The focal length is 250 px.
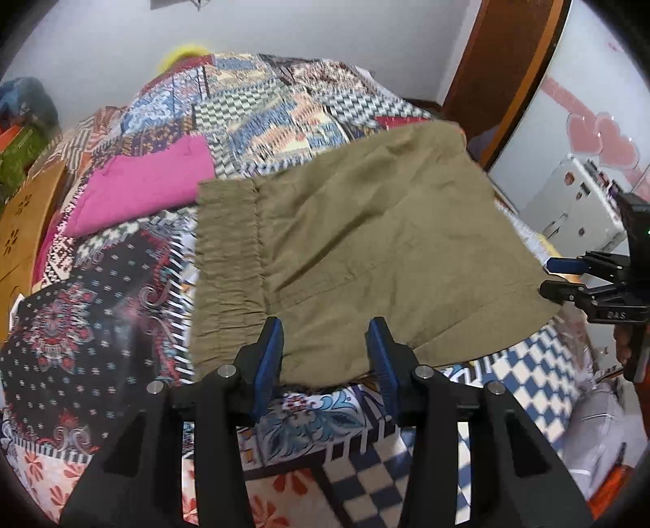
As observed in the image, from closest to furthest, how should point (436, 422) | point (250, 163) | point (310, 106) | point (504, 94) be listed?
1. point (436, 422)
2. point (250, 163)
3. point (310, 106)
4. point (504, 94)

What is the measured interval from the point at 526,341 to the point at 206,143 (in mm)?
462

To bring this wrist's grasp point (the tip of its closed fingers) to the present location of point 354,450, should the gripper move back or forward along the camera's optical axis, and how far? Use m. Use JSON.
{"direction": "back", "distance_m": 0.027}

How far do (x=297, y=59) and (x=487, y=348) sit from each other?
30.29 inches

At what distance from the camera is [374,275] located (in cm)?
16.5

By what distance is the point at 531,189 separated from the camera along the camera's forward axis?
3.121ft

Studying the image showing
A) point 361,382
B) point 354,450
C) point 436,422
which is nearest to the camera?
point 436,422

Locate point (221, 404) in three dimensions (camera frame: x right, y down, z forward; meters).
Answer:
(-0.030, 0.041, 0.059)

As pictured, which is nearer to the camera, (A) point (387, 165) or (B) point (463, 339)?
(B) point (463, 339)

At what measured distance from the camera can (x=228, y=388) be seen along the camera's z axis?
0.066 metres

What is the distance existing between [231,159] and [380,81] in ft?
6.032

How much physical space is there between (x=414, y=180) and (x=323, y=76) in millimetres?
425

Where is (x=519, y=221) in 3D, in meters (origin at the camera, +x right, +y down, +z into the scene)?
(0.319, -0.066, 0.317)

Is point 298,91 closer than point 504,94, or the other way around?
point 298,91

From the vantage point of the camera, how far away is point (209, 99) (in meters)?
0.419

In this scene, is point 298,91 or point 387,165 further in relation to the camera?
point 298,91

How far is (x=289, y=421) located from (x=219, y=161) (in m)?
0.350

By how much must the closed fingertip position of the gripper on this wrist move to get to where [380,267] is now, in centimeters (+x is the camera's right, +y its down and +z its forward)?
(3.8, -3.1, 4.0)

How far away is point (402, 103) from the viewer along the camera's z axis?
447 millimetres

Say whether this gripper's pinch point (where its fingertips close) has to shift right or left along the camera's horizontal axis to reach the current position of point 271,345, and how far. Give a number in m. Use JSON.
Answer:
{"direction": "left", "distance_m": 0.021}

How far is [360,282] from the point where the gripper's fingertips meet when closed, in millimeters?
44

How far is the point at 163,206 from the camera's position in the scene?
0.838ft

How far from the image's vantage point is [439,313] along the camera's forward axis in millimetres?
145

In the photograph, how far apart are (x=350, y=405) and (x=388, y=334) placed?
0.175 feet

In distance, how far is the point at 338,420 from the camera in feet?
0.381

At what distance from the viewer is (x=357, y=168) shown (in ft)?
0.754

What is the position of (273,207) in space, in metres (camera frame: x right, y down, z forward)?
(-0.044, -0.045, 0.201)
